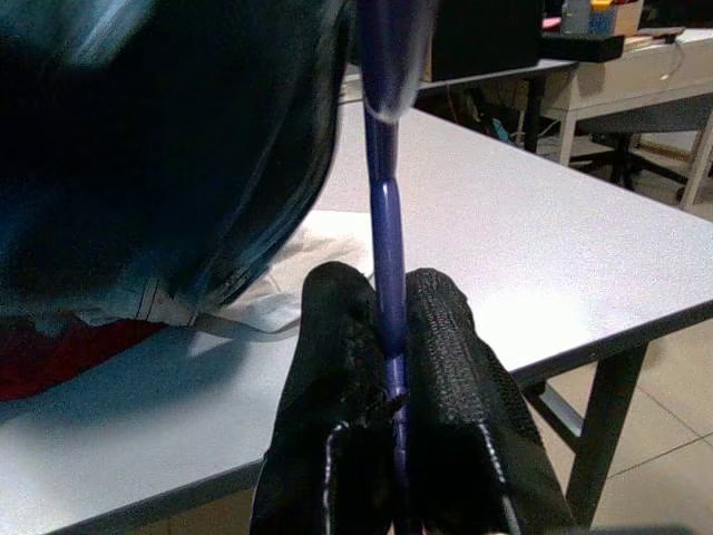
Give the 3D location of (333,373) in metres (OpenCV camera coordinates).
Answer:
(-0.003, 0.015, 0.062)

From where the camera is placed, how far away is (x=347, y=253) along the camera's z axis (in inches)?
13.00

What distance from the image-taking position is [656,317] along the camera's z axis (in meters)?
0.26

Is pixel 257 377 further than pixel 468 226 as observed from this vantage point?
No

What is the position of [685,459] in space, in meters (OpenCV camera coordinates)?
(0.649, 0.389, 0.883)

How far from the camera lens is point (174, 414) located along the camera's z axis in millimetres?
218

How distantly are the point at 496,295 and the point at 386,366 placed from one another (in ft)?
0.75

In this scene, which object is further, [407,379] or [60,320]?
[60,320]

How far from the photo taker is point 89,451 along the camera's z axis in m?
0.20

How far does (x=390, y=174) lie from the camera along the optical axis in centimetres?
7.8

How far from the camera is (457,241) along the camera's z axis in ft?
1.15

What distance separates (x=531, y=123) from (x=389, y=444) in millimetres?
1094

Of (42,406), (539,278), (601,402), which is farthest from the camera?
(601,402)

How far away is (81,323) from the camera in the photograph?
0.26 meters

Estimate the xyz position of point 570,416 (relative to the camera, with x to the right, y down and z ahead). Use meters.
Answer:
(0.221, 0.158, 0.460)

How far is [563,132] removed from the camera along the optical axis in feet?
3.40

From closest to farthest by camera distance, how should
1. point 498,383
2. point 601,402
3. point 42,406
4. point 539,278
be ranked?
point 498,383 → point 42,406 → point 539,278 → point 601,402

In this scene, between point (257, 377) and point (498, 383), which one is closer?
point (498, 383)

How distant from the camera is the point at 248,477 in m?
0.19

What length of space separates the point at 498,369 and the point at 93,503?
18.8cm

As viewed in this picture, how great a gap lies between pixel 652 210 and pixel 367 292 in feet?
1.24

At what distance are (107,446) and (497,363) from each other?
203 millimetres
